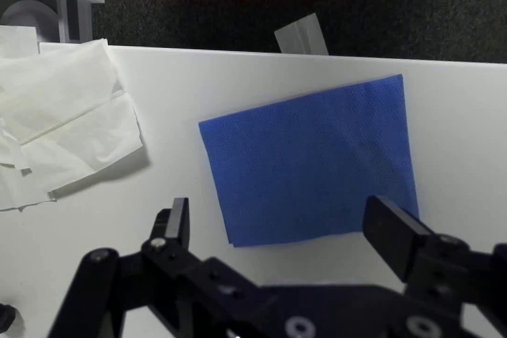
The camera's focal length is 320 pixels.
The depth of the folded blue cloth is 16.3 in.
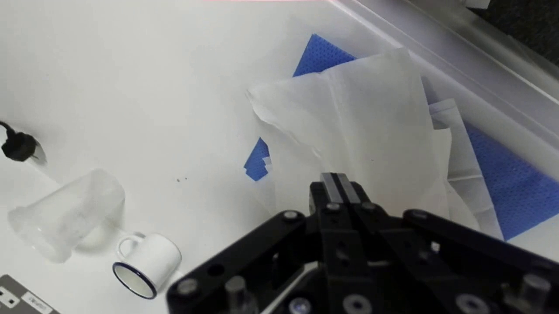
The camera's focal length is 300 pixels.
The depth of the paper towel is 10.1 in.
